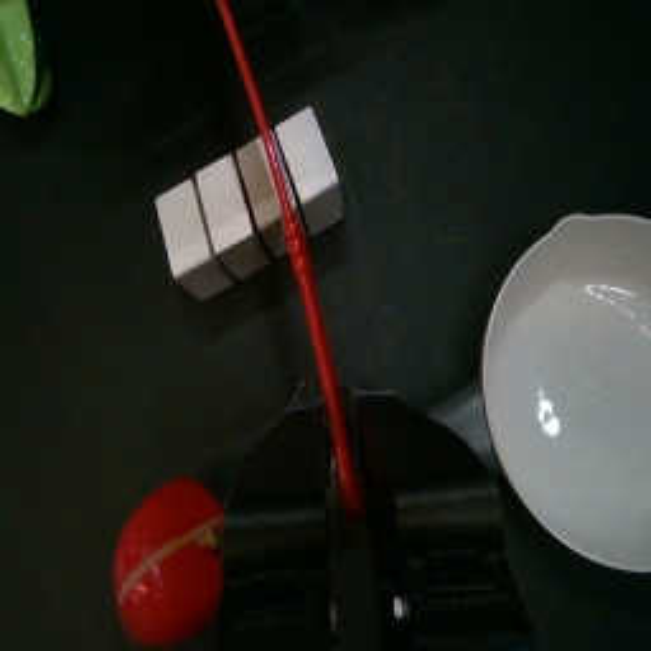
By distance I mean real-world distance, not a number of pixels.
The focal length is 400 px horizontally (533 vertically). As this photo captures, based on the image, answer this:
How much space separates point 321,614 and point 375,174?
20.1 cm

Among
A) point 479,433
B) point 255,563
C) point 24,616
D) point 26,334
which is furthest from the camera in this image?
point 26,334

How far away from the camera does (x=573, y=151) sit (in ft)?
0.752

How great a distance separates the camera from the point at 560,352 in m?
0.205

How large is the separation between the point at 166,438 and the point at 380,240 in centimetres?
14.5

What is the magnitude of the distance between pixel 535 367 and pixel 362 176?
12.4 cm

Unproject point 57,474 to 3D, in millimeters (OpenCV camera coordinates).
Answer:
(-151, 63, 220)

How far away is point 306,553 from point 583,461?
0.180 meters

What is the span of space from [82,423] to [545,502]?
9.71 inches

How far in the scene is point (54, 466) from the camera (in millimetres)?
221

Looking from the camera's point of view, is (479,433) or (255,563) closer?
(255,563)

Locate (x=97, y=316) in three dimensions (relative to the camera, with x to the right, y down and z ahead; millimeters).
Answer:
(-137, -3, 237)

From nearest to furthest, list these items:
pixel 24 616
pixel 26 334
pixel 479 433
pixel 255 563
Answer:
pixel 255 563
pixel 479 433
pixel 24 616
pixel 26 334

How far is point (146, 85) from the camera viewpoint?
0.268m

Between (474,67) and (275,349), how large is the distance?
17.9 centimetres

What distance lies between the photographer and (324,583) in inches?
2.83

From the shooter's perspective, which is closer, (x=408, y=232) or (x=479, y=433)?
(x=479, y=433)

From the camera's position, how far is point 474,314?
0.707ft

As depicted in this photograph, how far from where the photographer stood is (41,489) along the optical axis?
21.9 cm

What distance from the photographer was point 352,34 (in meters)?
0.260

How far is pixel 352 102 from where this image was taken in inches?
9.82

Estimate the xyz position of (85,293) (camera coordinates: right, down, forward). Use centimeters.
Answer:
(-14.7, -1.4, 24.1)

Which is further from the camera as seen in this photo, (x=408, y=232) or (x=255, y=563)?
(x=408, y=232)
